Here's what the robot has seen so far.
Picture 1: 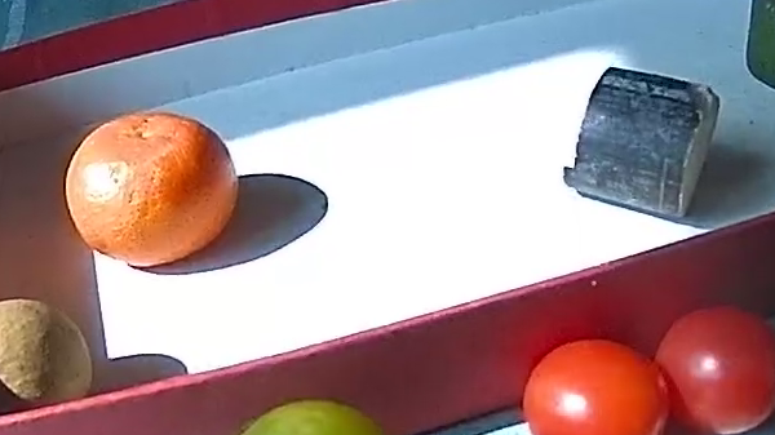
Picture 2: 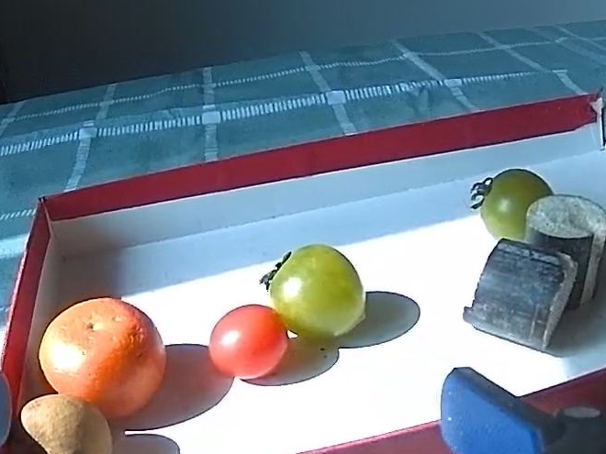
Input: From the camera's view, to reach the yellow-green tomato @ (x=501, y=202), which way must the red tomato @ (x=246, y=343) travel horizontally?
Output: right
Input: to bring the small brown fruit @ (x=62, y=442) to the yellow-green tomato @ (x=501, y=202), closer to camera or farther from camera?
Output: farther
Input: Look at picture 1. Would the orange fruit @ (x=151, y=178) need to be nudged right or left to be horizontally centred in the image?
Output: right
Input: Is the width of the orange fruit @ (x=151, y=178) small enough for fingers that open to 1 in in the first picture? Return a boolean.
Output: false
